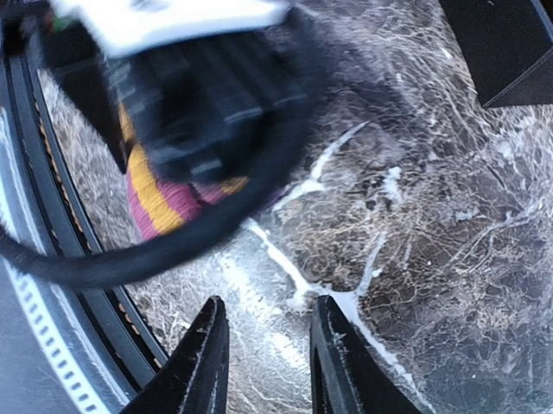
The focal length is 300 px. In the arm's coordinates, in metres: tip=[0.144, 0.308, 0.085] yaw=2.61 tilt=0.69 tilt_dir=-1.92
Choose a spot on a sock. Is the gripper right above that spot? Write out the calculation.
Sock: at (160, 203)
Going straight down, the gripper lands at: (293, 274)
Gap right in the image ≈ -0.059 m
Gap up in the image ≈ 0.036 m
Image right, in the arm's axes = (cos(yaw), sin(yaw)) = (cos(2.61), sin(2.61)) = (-0.862, 0.507)
Image up, in the arm's axes = (-sin(yaw), cos(yaw)) = (-0.507, -0.862)
Move = gap right × image right + gap up × image up = -0.059 × (-0.862, 0.507) + 0.036 × (-0.507, -0.862) = (0.033, -0.061) m
Target = tip + move = (0.144, 0.308) + (0.033, -0.061) = (0.177, 0.247) m
Length of the move = √(0.033² + (-0.061)²) = 0.069 m
Lined up (within 0.02 m)? 0.069 ≥ 0.02, so no
